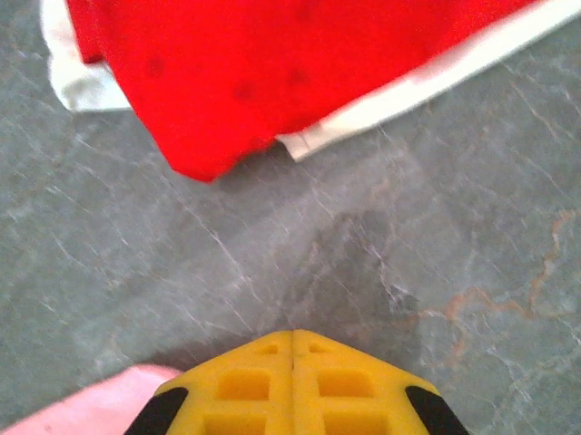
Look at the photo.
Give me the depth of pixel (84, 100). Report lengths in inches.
Around 5.8 inches.

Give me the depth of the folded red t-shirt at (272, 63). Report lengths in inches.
Around 4.1 inches.

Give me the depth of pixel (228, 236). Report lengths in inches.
Around 5.6 inches.

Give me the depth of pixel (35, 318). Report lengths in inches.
Around 6.0 inches.

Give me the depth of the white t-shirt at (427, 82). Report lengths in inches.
Around 4.6 inches.

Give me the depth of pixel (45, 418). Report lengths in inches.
Around 5.7 inches.

